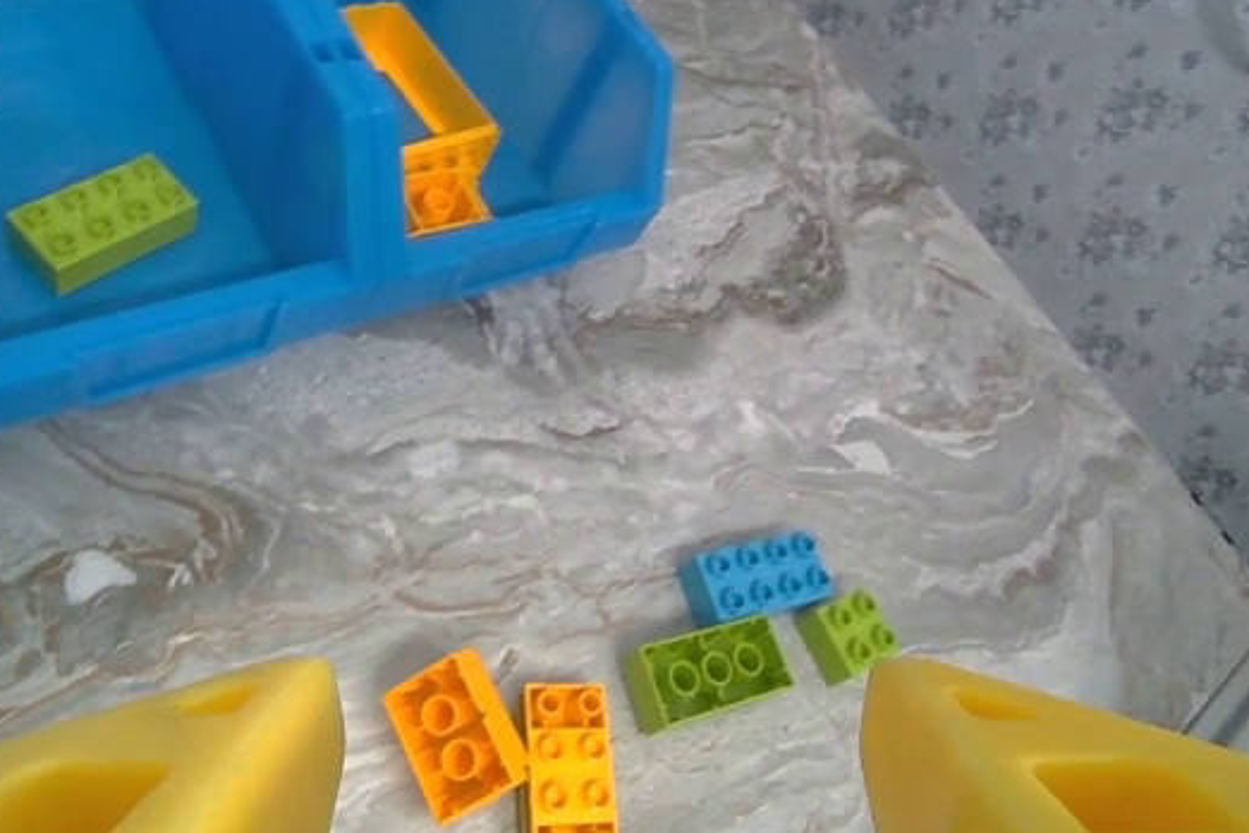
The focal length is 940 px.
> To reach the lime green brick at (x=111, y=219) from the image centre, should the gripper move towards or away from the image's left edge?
towards
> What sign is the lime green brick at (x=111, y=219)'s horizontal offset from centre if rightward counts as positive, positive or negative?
negative
